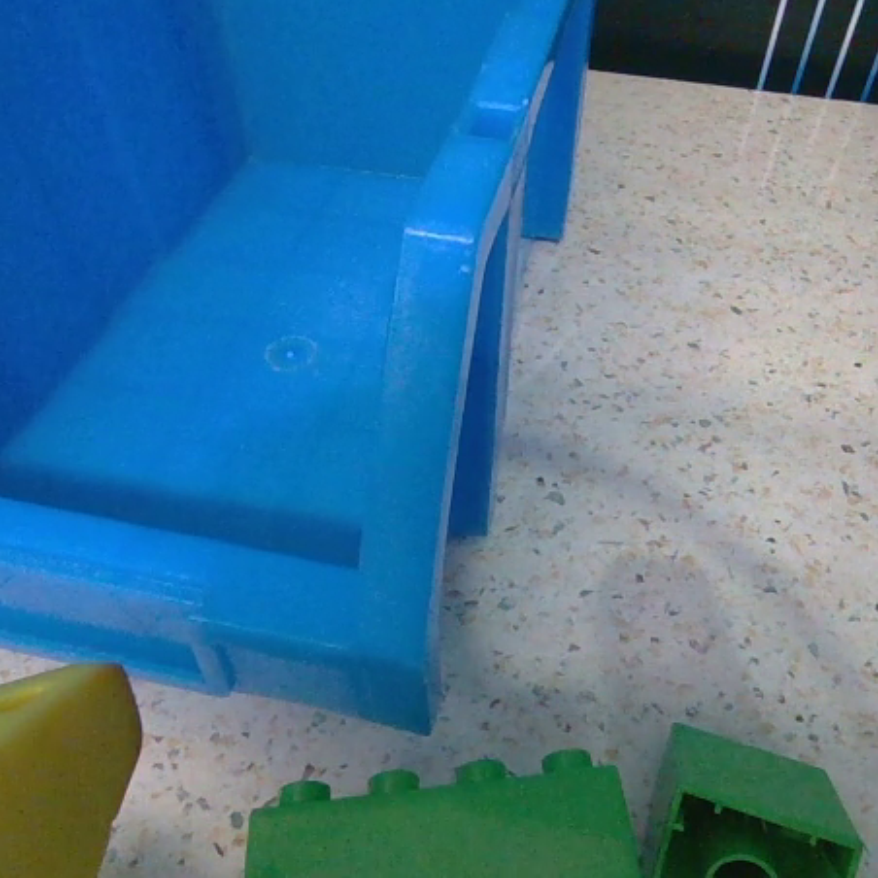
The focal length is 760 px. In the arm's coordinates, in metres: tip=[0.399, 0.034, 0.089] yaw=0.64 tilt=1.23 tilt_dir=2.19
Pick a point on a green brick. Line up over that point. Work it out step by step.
Green brick: at (494, 824)
Spot straight below the gripper: (496, 821)
Error right in the image ≈ -0.001 m
Error up in the image ≈ -0.001 m
Image right, in the arm's axes = (cos(yaw), sin(yaw)) = (cos(0.64), sin(0.64)) = (0.802, 0.597)
Image up, in the arm's axes = (-sin(yaw), cos(yaw)) = (-0.597, 0.802)
Move = error right * image right + error up * image up = -0.001 * (0.802, 0.597) + (-0.001) * (-0.597, 0.802) = (0.000, -0.001) m
New position = tip + move = (0.399, 0.034) + (0.000, -0.001) = (0.399, 0.033) m
Distance to move = sqrt(0.000^2 + (-0.001)^2) = 0.001 m
Already lined up (within 0.02 m)? 0.001 < 0.02, so yes
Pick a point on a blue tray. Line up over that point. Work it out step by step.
Blue tray: at (210, 197)
Spot straight below the gripper: (496, 821)
Error right in the image ≈ -0.110 m
Error up in the image ≈ 0.227 m
Image right, in the arm's axes = (cos(yaw), sin(yaw)) = (cos(0.64), sin(0.64)) = (0.802, 0.597)
Image up, in the arm's axes = (-sin(yaw), cos(yaw)) = (-0.597, 0.802)
Move = error right * image right + error up * image up = -0.110 * (0.802, 0.597) + 0.227 * (-0.597, 0.802) = (-0.224, 0.116) m
New position = tip + move = (0.399, 0.034) + (-0.224, 0.116) = (0.175, 0.150) m
Distance to move = sqrt((-0.224)^2 + 0.116^2) = 0.252 m
Already lined up (within 0.02 m)? 0.252 >= 0.02, so no
